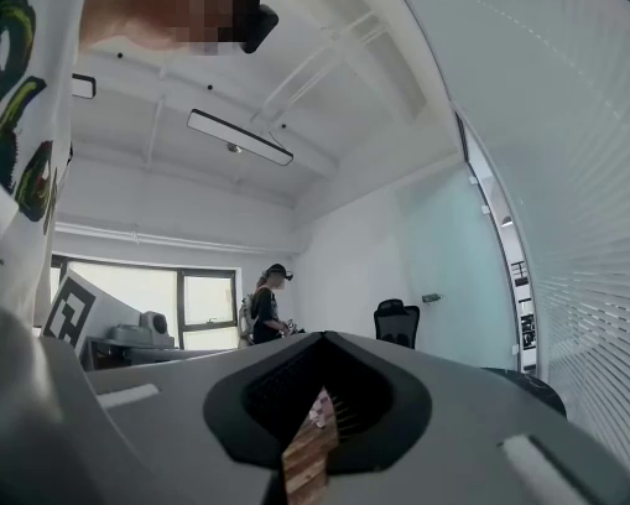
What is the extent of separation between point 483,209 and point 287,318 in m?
3.449

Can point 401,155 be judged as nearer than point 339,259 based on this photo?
Yes

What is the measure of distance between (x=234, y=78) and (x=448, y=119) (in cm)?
241.6

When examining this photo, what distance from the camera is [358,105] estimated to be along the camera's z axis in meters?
2.138

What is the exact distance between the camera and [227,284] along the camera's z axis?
315.4cm

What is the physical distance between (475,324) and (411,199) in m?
1.626

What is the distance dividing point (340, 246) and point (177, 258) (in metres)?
2.531

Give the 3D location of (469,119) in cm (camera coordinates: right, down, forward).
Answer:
(100.4, -86.0, 80.5)

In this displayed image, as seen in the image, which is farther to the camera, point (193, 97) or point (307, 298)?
point (307, 298)

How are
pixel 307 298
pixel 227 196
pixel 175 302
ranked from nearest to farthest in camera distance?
pixel 175 302, pixel 227 196, pixel 307 298

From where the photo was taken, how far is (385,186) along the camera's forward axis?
2.405m

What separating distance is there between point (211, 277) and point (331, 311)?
2.095 metres

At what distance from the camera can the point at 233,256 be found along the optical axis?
3105mm

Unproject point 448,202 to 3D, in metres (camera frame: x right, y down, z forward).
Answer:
(1.525, -0.560, 1.775)

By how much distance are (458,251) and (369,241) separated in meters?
1.163

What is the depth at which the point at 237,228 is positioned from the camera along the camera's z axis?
2.919 meters

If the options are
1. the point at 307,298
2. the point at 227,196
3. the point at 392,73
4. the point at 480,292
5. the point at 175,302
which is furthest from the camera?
the point at 307,298

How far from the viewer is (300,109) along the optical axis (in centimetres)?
212.2

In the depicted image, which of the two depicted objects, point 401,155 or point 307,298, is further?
point 307,298

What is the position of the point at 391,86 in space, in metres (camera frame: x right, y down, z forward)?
(1.002, -2.220, 1.813)

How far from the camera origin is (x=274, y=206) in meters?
3.570

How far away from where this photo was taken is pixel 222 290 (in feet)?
10.078

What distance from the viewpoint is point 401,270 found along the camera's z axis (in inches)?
84.57
